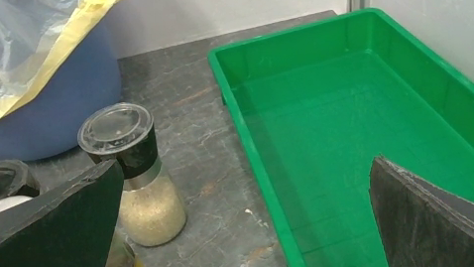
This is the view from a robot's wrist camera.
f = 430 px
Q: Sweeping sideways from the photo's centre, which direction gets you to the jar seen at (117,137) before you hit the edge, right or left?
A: left
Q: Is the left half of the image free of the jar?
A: no
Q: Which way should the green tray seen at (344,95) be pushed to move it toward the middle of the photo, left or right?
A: left
